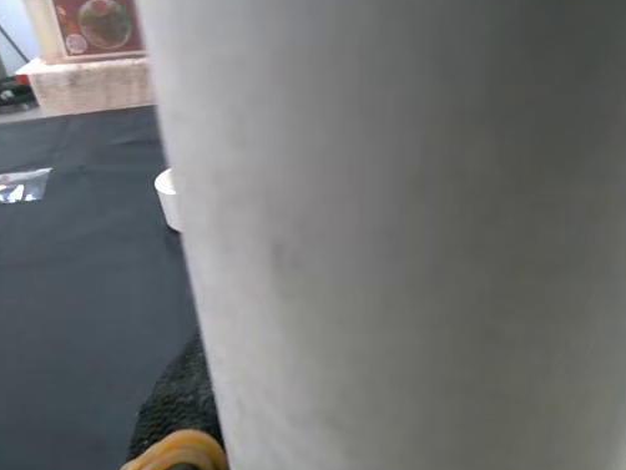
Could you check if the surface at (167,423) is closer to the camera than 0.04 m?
no

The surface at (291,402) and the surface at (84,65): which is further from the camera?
the surface at (84,65)

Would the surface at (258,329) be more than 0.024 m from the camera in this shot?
yes

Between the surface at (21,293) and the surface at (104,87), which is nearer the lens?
the surface at (21,293)

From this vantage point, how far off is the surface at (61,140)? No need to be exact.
approx. 0.62 m

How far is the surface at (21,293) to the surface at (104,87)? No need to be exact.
approx. 0.74 m

